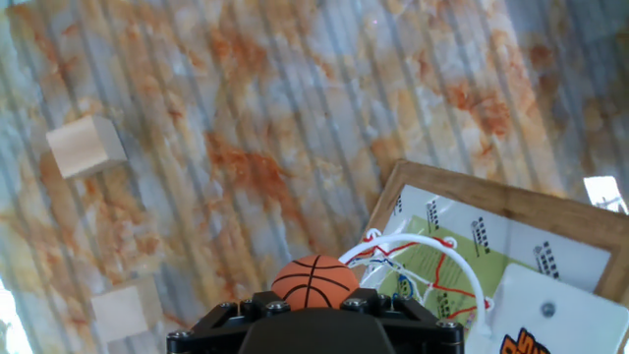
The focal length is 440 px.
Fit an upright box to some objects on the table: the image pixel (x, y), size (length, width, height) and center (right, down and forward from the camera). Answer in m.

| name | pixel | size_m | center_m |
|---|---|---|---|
| wooden block | [87, 146] | [0.070, 0.067, 0.063] | [-0.287, -0.036, 0.582] |
| wooden block | [131, 308] | [0.066, 0.066, 0.064] | [-0.241, 0.167, 0.585] |

